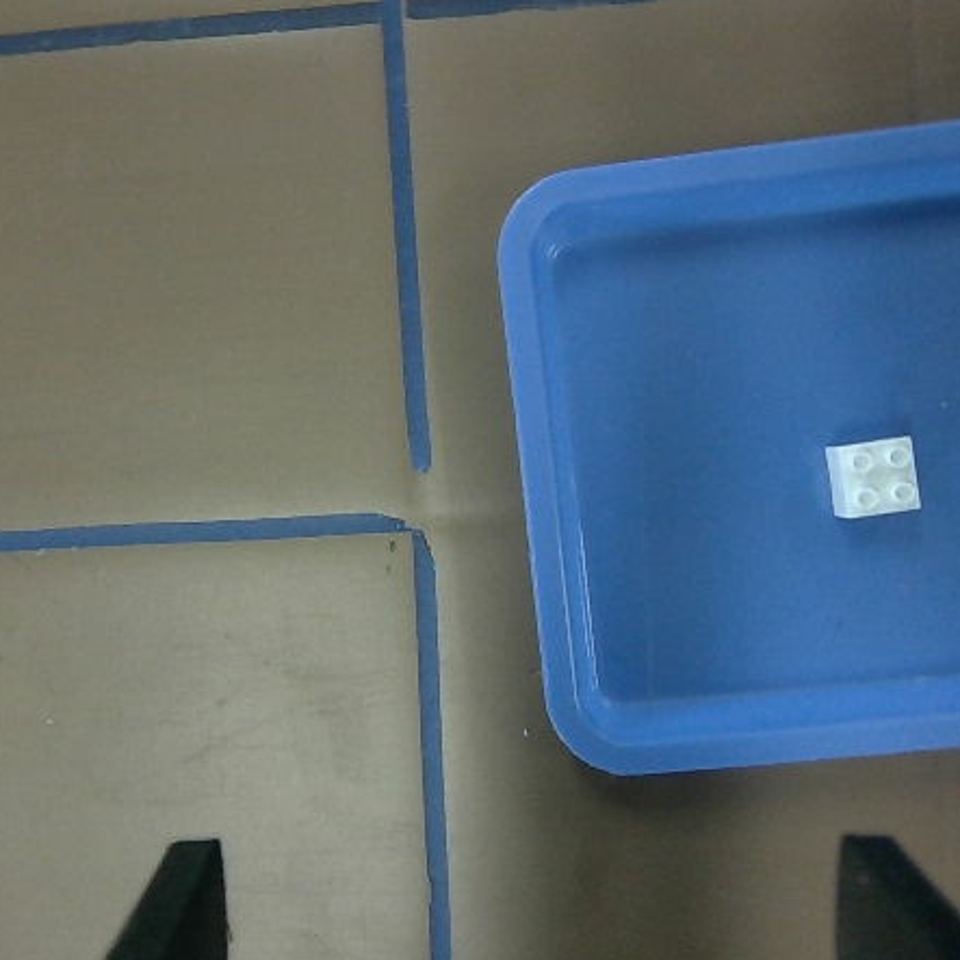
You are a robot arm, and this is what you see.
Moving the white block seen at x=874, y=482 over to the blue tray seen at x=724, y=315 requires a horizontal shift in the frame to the left.
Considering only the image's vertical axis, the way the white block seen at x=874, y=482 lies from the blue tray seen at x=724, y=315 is down.
